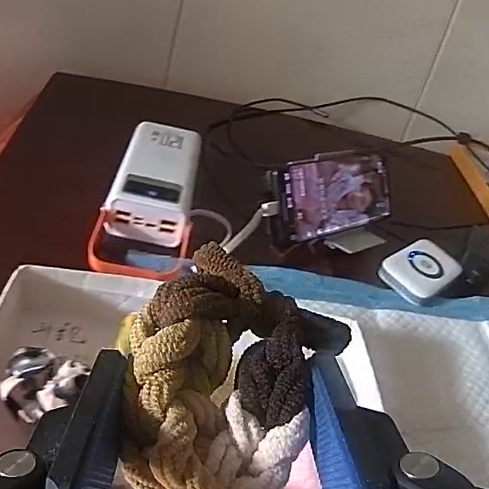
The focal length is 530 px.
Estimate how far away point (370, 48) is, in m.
0.726
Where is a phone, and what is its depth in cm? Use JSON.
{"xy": [331, 195], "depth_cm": 50.0}
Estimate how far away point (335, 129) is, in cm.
76.7
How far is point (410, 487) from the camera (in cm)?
6.9
